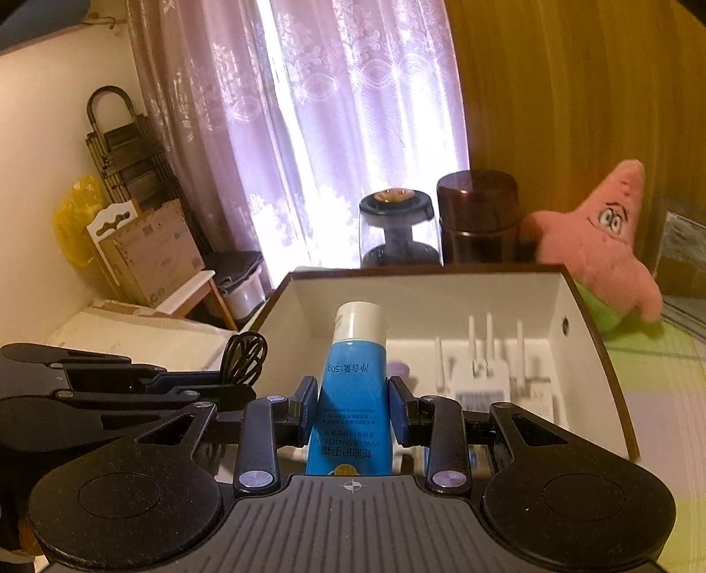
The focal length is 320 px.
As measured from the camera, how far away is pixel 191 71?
1.28 metres

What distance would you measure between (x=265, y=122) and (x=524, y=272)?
1463mm

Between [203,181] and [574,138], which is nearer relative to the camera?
[574,138]

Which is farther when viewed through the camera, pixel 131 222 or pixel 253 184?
pixel 253 184

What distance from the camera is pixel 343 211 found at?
154.9 centimetres

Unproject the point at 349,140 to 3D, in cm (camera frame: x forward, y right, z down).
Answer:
(132.0, -1.2, -72.4)

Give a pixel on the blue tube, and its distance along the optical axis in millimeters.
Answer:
(353, 396), 130 millimeters

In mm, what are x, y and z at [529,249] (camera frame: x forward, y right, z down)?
(414, 249, -79)

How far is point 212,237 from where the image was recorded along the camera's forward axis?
6.609 ft

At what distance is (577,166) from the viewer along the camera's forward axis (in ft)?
1.18

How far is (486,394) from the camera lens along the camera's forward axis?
0.27m

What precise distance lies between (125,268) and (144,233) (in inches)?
7.26

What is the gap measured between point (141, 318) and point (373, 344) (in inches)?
56.05

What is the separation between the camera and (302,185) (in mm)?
1509

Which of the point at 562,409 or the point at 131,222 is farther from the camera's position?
the point at 131,222

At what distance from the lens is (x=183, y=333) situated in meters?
1.05

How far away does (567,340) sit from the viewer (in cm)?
31.4

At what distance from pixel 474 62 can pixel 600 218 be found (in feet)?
0.88
